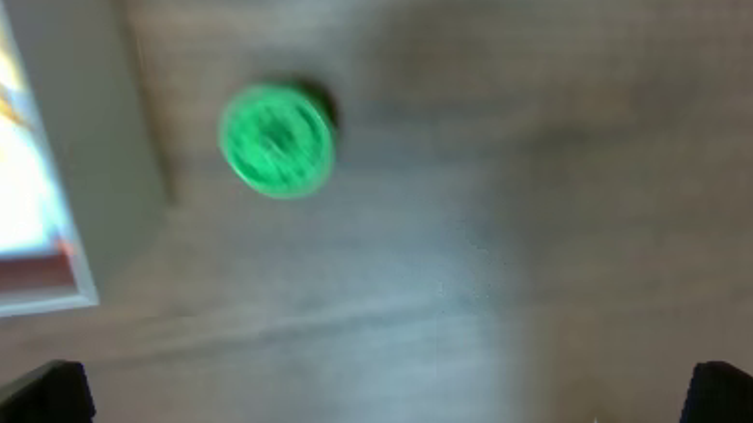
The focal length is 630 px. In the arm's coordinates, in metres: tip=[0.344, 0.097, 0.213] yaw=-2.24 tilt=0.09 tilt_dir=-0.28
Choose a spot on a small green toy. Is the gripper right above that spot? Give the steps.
Small green toy: pixel (277, 128)
Where the gripper would land: (394, 83)
Offset right in the picture ≈ -0.053 m
Offset up in the picture ≈ -0.017 m
Picture right, in the arm's axes = (cos(yaw), sin(yaw)) = (cos(-2.24), sin(-2.24)) = (-0.620, -0.784)
Picture up, in the arm's axes = (-sin(yaw), cos(yaw)) = (0.784, -0.620)
Move = offset right × picture right + offset up × picture up = -0.053 × (-0.620, -0.784) + (-0.017) × (0.784, -0.620) = (0.020, 0.052) m
New position = tip + move = (0.344, 0.097) + (0.020, 0.052) = (0.364, 0.149) m
Distance to move = √(0.020² + 0.052²) = 0.056 m
Lined up (within 0.02 m)? 0.056 ≥ 0.02, so no
